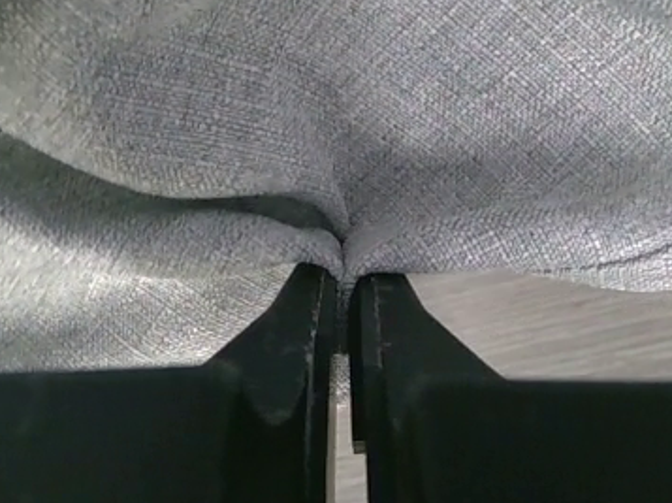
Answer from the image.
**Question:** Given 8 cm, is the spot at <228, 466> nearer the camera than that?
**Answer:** Yes

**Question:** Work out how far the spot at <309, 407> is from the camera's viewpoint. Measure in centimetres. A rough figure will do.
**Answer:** 9

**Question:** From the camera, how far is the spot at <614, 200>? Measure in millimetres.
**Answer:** 140

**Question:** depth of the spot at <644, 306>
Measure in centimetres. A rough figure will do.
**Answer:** 16

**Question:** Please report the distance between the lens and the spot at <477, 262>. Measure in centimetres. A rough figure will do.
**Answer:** 14

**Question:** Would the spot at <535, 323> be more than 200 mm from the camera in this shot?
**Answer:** No

